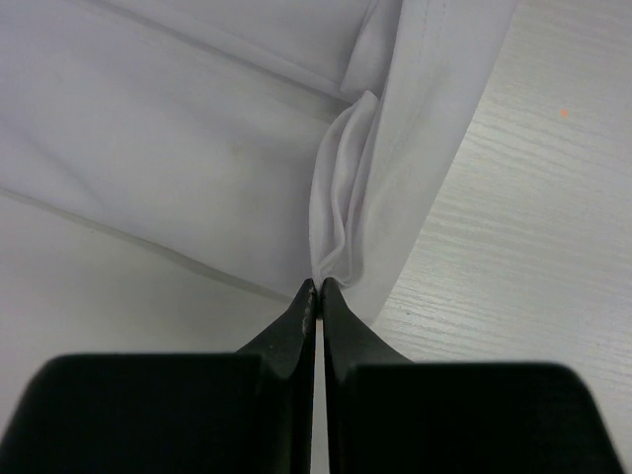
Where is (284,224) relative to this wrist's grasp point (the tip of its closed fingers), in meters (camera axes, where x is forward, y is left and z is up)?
(0.025, 0.015, 0.025)

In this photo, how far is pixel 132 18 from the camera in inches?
6.60

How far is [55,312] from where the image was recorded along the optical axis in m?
0.182

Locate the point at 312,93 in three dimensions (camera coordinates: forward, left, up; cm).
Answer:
(16.9, 0.4, 6.3)

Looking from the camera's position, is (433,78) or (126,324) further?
(126,324)

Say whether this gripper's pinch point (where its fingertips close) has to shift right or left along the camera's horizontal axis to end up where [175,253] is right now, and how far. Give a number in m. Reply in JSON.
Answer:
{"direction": "left", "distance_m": 0.066}

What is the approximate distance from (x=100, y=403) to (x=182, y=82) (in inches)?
6.53

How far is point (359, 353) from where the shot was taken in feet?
0.263

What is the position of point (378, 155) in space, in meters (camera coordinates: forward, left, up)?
(0.154, -0.023, 0.033)

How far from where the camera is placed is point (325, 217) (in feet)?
0.511

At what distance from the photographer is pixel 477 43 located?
6.30 inches

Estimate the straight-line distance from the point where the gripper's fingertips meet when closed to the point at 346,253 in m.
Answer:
0.019

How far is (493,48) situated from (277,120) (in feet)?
0.317

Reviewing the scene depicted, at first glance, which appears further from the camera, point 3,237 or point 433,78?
point 3,237

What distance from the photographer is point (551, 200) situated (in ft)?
0.559

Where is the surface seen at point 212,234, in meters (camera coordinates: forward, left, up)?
(0.176, 0.049, 0.002)

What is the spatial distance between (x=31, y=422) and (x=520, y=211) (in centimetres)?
18.2

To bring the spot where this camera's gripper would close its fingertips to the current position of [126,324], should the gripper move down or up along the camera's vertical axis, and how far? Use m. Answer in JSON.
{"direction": "down", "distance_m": 0.022}

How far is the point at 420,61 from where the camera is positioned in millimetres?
153

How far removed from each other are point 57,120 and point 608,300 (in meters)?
0.263

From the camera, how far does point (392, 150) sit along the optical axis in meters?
0.156

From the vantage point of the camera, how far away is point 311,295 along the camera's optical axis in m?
0.124

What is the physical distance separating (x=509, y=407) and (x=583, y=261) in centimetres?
17.4

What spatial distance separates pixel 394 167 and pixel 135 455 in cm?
14.4
